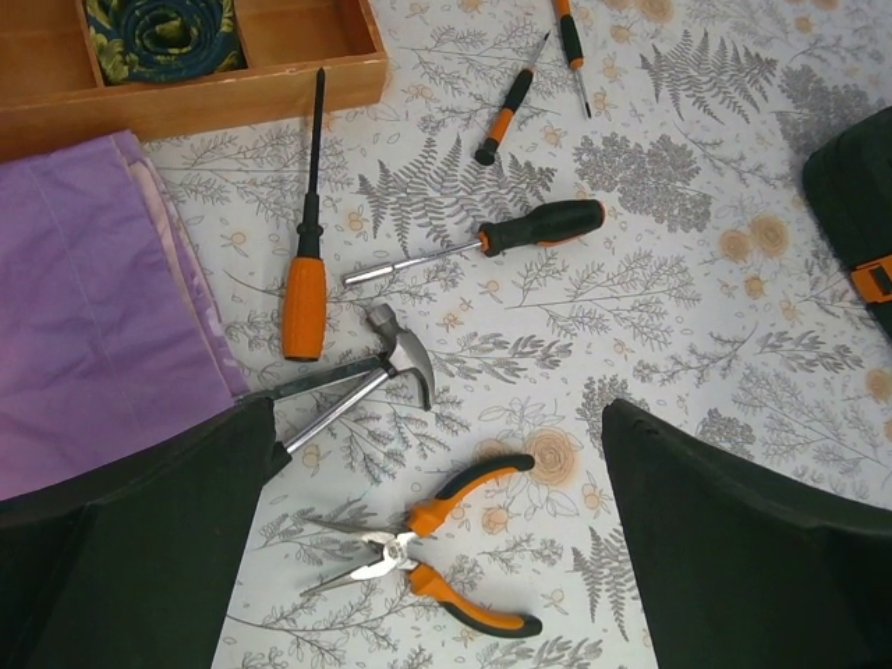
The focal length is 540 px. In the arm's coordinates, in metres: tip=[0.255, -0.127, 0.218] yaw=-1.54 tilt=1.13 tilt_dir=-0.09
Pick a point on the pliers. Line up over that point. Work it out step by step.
Pliers: pixel (427, 517)
Going straight down, the gripper lands at: (359, 445)
Error right in the picture ≈ 0.041 m
Error up in the picture ≈ -0.044 m
Picture right, in the arm's axes = (cos(yaw), sin(yaw)) = (cos(-1.54), sin(-1.54)) = (0.031, -1.000)
Picture up, in the arm's axes = (-sin(yaw), cos(yaw)) = (1.000, 0.031)
Move = error right · picture right + error up · picture up = 0.041 · (0.031, -1.000) + (-0.044) · (1.000, 0.031) = (-0.043, -0.042) m
New position = tip + move = (0.255, -0.127) + (-0.043, -0.042) = (0.212, -0.169) m
Distance to move = √((-0.043)² + (-0.042)²) = 0.060 m
Lined up before moving (within 0.02 m)? 0.060 ≥ 0.02, so no
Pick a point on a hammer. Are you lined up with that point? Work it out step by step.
Hammer: pixel (379, 374)
Going straight down, the gripper lands at: (359, 445)
Error right in the picture ≈ 0.010 m
Error up in the picture ≈ 0.044 m
Picture right, in the arm's axes = (cos(yaw), sin(yaw)) = (cos(-1.54), sin(-1.54)) = (0.031, -1.000)
Picture up, in the arm's axes = (-sin(yaw), cos(yaw)) = (1.000, 0.031)
Move = error right · picture right + error up · picture up = 0.010 · (0.031, -1.000) + 0.044 · (1.000, 0.031) = (0.044, -0.009) m
New position = tip + move = (0.255, -0.127) + (0.044, -0.009) = (0.299, -0.136) m
Distance to move = √(0.044² + (-0.009)²) = 0.045 m
Lined up (within 0.02 m)? 0.045 ≥ 0.02, so no
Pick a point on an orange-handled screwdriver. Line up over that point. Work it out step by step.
Orange-handled screwdriver: pixel (308, 266)
Going straight down, the gripper lands at: (359, 445)
Error right in the picture ≈ -0.038 m
Error up in the picture ≈ 0.104 m
Picture right, in the arm's axes = (cos(yaw), sin(yaw)) = (cos(-1.54), sin(-1.54)) = (0.031, -1.000)
Picture up, in the arm's axes = (-sin(yaw), cos(yaw)) = (1.000, 0.031)
Move = error right · picture right + error up · picture up = -0.038 · (0.031, -1.000) + 0.104 · (1.000, 0.031) = (0.103, 0.041) m
New position = tip + move = (0.255, -0.127) + (0.103, 0.041) = (0.358, -0.086) m
Distance to move = √(0.103² + 0.041²) = 0.111 m
Lined up before moving (within 0.02 m)? 0.111 ≥ 0.02, so no
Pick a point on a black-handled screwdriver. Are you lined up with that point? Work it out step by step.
Black-handled screwdriver: pixel (537, 227)
Going straight down, the gripper lands at: (359, 445)
Error right in the picture ≈ 0.116 m
Error up in the picture ≈ 0.151 m
Picture right, in the arm's axes = (cos(yaw), sin(yaw)) = (cos(-1.54), sin(-1.54)) = (0.031, -1.000)
Picture up, in the arm's axes = (-sin(yaw), cos(yaw)) = (1.000, 0.031)
Move = error right · picture right + error up · picture up = 0.116 · (0.031, -1.000) + 0.151 · (1.000, 0.031) = (0.155, -0.111) m
New position = tip + move = (0.255, -0.127) + (0.155, -0.111) = (0.410, -0.238) m
Distance to move = √(0.155² + (-0.111)²) = 0.191 m
Lined up (within 0.02 m)? 0.191 ≥ 0.02, so no
